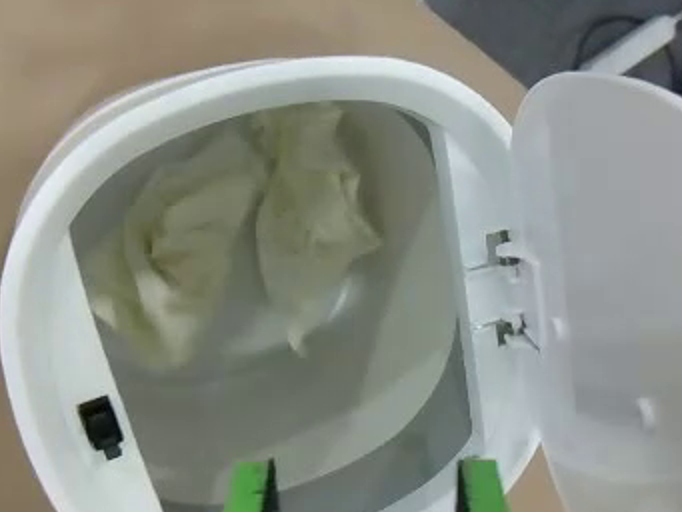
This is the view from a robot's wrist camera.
In camera coordinates, the round white bin seen at (47, 309) has a depth of 13.9 cm.
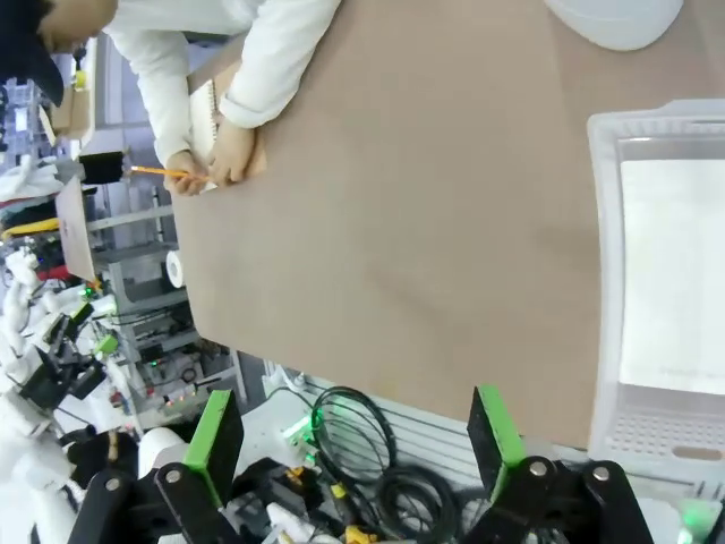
In camera coordinates, the basket seen at (605, 227) has a depth of 27.3 cm.
